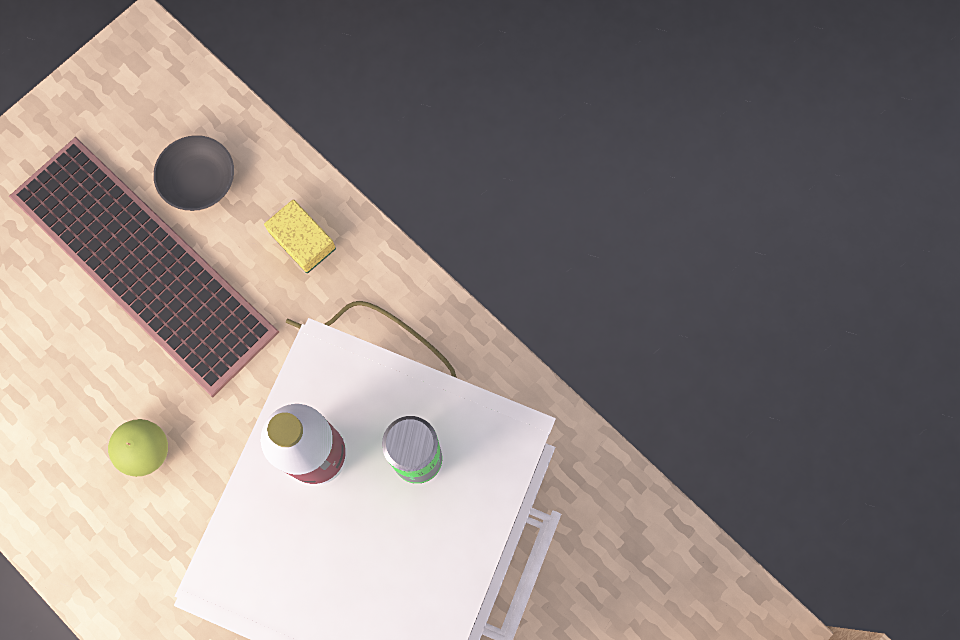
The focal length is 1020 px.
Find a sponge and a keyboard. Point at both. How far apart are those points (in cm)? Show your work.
Sponge: at (300, 236), depth: about 145.4 cm
Keyboard: at (144, 266), depth: about 146.8 cm
Offset in the image plane: about 23.1 cm
Depth offset = 146.8 - 145.4 = 1.4 cm
Straight-line distance = sqrt(offset in the image plane^2 + depth offset^2) = sqrt(23.1^2 + 1.4^2) = 23.1 cm
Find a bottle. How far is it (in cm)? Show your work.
Location: (303, 444)
Edge pixels: (280, 469), (327, 421)
Size in pixels = sqrt((327 - 280)^2 + (469 - 421)^2) = 67 px
Actual size: about 6.1 cm
Depth = focal length * actual size / size in pixels = 1020 * 6.1 / 67 = 92.9 cm
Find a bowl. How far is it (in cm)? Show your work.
Location: (193, 173)
Edge pixels: (165, 201), (221, 145)
Size in pixels = sqrt((221 - 165)^2 + (201 - 145)^2) = 79 px
Actual size: about 11.6 cm
Depth = focal length * actual size / size in pixels = 1020 * 11.6 / 79 = 149.8 cm
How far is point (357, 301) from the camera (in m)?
1.464
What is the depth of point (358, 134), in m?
2.492
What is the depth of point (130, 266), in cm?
146.5
